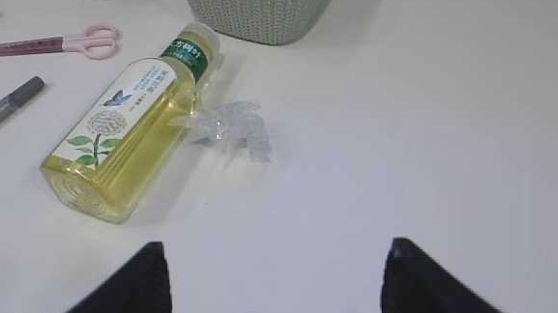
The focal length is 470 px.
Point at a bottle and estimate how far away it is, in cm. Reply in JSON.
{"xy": [100, 171], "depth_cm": 33.5}
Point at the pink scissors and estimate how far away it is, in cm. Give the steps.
Position in the image: (87, 41)
Edge pixels: (15, 42), (117, 42)
Apparent span = 117 − 15 = 102 px
Physical span ≈ 10.3 cm
Distance = focal length × physical span ÷ apparent span = 470 × 10.3 ÷ 102 = 47.5 cm
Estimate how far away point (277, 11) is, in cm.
46.2
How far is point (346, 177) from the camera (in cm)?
40.8
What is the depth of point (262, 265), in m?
0.357
